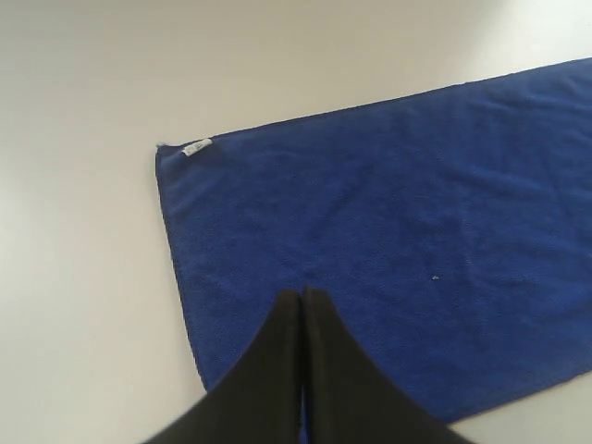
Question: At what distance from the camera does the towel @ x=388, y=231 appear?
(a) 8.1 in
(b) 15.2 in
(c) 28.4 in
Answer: b

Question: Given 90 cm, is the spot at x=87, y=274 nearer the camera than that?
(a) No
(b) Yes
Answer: b

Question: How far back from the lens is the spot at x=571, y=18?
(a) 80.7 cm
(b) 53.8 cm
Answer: b

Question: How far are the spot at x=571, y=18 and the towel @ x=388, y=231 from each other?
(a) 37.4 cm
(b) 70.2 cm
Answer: a

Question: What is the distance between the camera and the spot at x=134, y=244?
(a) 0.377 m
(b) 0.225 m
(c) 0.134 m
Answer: a

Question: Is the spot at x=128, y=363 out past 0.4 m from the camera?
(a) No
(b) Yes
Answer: a

